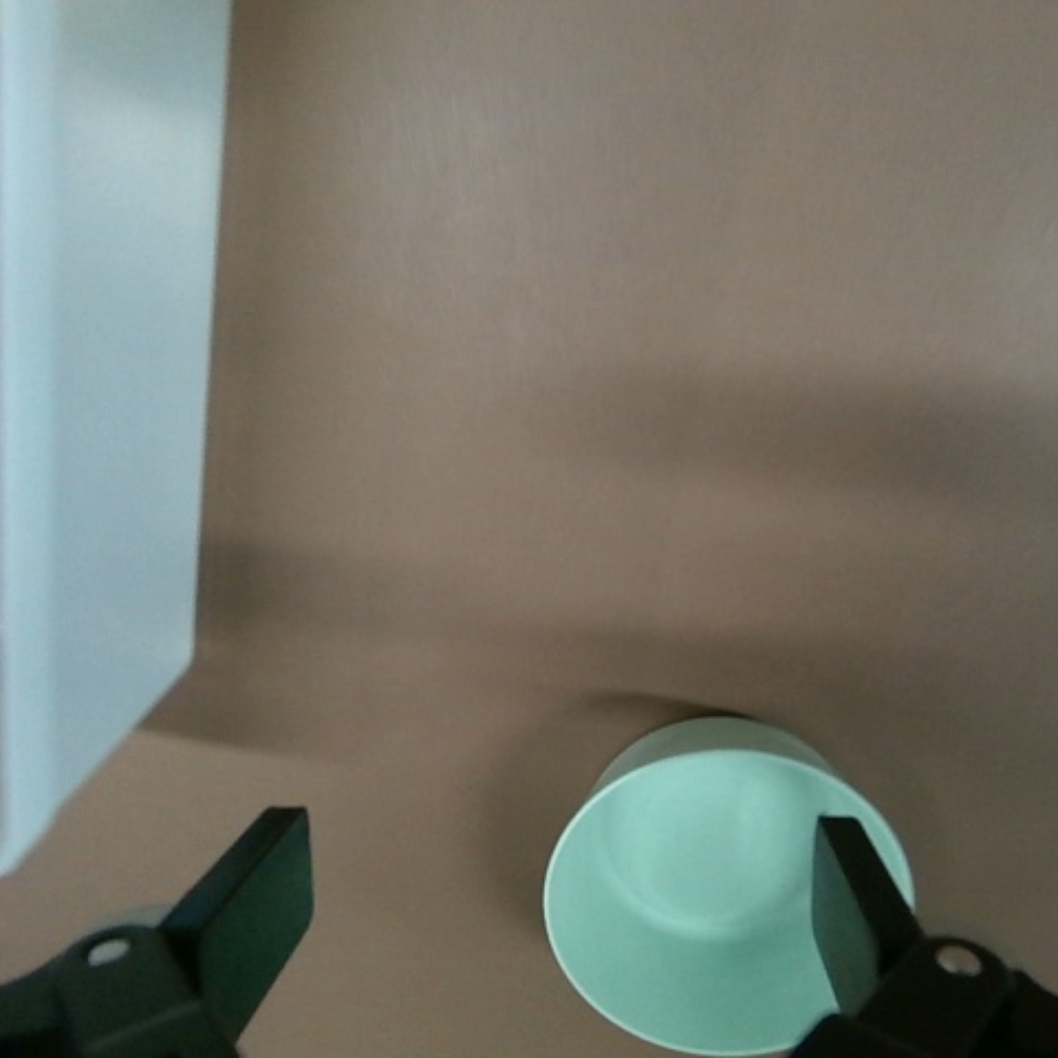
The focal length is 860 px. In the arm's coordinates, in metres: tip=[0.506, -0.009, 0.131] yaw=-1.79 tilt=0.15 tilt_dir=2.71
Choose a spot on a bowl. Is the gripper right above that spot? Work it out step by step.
Bowl: at (710, 893)
Where the gripper would land: (600, 623)
Offset right in the image ≈ 0.040 m
Offset up in the image ≈ -0.111 m
Image right, in the arm's axes = (cos(yaw), sin(yaw)) = (cos(-1.79), sin(-1.79)) = (-0.217, -0.976)
Image up, in the arm's axes = (-sin(yaw), cos(yaw)) = (0.976, -0.217)
Move = offset right × image right + offset up × image up = 0.040 × (-0.217, -0.976) + (-0.111) × (0.976, -0.217) = (-0.117, -0.015) m
New position = tip + move = (0.506, -0.009) + (-0.117, -0.015) = (0.389, -0.024) m
Distance to move = √((-0.117)² + (-0.015)²) = 0.118 m
Lined up (within 0.02 m)? 0.118 ≥ 0.02, so no
